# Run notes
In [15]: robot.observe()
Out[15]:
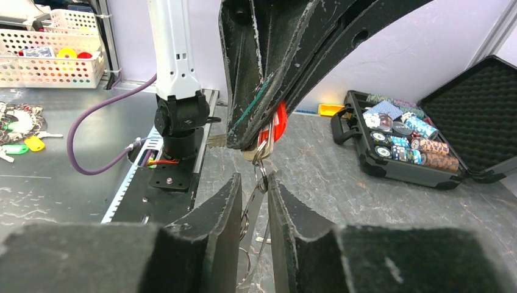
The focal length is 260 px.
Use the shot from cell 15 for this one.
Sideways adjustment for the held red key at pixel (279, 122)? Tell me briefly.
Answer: About 0.5 inches to the right, I think.
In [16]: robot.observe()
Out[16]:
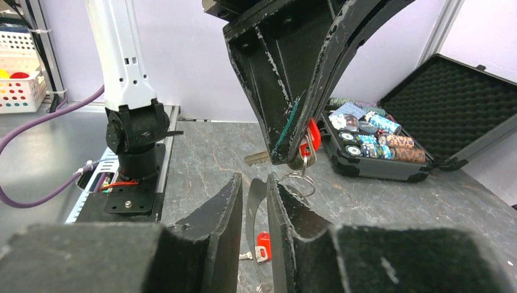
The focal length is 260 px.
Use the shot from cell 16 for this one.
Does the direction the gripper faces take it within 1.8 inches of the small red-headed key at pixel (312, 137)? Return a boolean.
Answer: True
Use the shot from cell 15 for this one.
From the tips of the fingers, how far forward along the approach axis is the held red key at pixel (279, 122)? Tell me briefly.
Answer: 0.4 inches.
